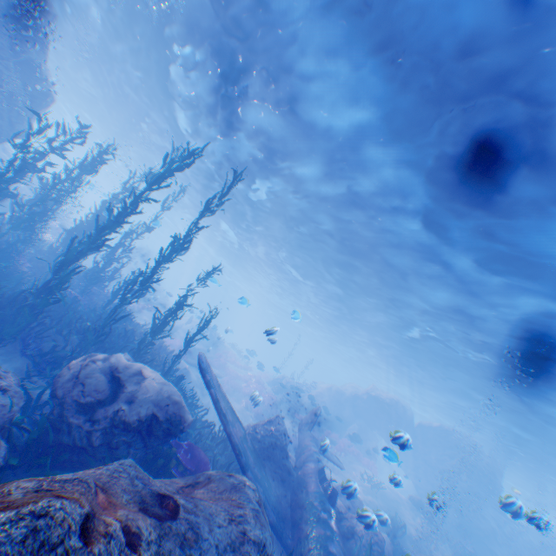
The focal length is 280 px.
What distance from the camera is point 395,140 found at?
10188 mm

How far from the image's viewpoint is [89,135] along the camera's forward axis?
123 feet

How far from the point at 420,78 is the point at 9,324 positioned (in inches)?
522

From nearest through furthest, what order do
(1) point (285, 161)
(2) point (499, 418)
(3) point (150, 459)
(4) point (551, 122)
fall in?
1. (3) point (150, 459)
2. (4) point (551, 122)
3. (1) point (285, 161)
4. (2) point (499, 418)

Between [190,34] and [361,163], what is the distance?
947 cm

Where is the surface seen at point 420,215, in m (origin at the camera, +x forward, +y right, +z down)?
(12.31, 6.29, -2.79)

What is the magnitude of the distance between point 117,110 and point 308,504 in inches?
1213

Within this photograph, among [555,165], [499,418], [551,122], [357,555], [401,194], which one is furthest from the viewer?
[499,418]

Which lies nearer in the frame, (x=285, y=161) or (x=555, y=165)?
(x=555, y=165)

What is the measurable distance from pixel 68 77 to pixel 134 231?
22418mm

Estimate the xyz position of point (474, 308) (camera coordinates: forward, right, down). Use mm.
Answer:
(15211, 10766, 1687)

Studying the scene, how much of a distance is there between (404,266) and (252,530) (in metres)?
15.1

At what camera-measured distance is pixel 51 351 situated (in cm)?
784

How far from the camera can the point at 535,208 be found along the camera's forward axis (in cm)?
902

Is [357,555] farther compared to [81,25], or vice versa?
[81,25]

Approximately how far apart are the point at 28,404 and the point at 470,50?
1374 cm

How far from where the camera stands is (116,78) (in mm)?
19812

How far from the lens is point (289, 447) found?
20.9 meters

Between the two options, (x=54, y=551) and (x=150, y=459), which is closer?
(x=54, y=551)

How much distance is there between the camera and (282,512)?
28.9 ft

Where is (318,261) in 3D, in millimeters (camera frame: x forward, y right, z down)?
(23250, 3379, -1417)

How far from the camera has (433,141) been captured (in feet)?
30.7

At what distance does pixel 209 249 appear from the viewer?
48.5 metres
